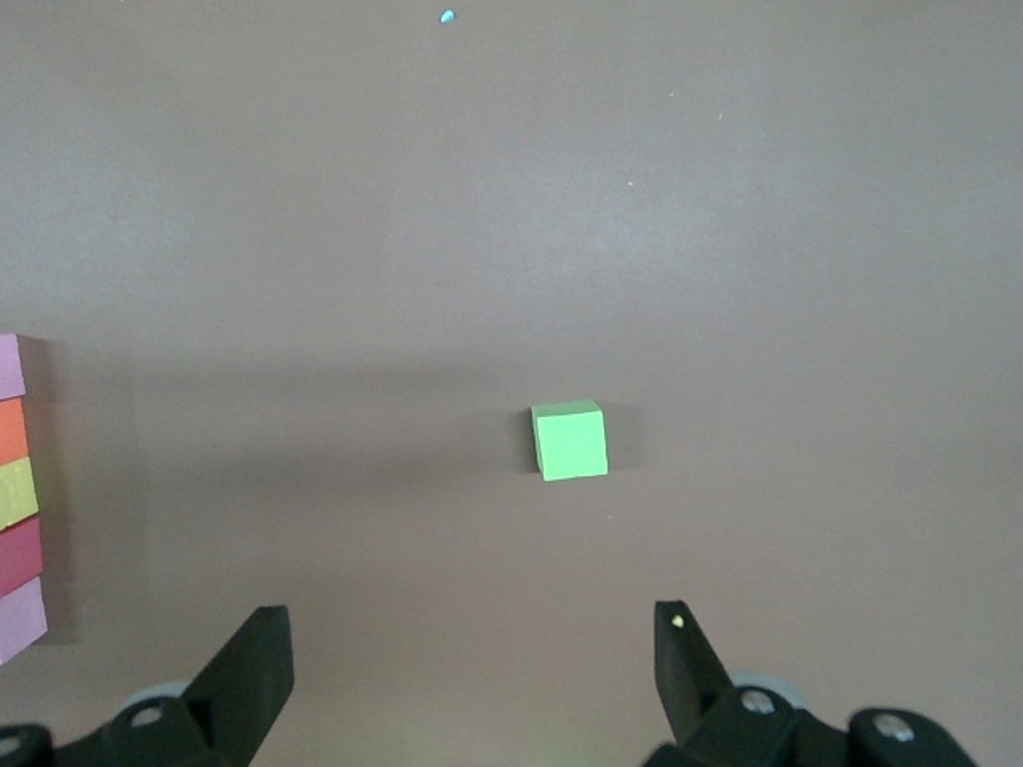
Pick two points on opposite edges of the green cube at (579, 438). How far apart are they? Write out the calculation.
Physical size ≈ 6.1 cm
Edges: (537, 443), (603, 436)
Apparent size = √((603 − 537)² + (443 − 436)²) = 66 px
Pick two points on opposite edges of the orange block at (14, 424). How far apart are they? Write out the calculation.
Physical size ≈ 6.0 cm
Edges: (14, 398), (14, 460)
Apparent size = 460 − 398 = 62 px
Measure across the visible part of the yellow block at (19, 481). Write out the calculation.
Physical size ≈ 5.9 cm
Edges: (19, 460), (19, 521)
Apparent size = 521 − 460 = 61 px
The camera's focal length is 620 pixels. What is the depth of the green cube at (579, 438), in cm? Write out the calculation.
Distance from the camera = focal length × physical size ÷ apparent size = 620 × 6.1 ÷ 66 = 57.3 cm
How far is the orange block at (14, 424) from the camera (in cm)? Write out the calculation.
Distance from the camera = focal length × physical size ÷ apparent size = 620 × 6.0 ÷ 62 = 60.0 cm
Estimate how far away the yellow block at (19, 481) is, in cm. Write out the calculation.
Distance from the camera = focal length × physical size ÷ apparent size = 620 × 5.9 ÷ 61 = 60.0 cm
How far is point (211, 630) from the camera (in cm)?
64.3
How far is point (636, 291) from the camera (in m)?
0.595
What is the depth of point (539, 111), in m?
0.567
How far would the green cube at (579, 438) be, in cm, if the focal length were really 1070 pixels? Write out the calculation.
Distance from the camera = focal length × physical size ÷ apparent size = 1070 × 6.1 ÷ 66 = 98.9 cm
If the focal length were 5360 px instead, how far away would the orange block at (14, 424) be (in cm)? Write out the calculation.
Distance from the camera = focal length × physical size ÷ apparent size = 5360 × 6.0 ÷ 62 = 518.7 cm
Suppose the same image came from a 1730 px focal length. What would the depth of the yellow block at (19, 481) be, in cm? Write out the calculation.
Distance from the camera = focal length × physical size ÷ apparent size = 1730 × 5.9 ÷ 61 = 167.3 cm
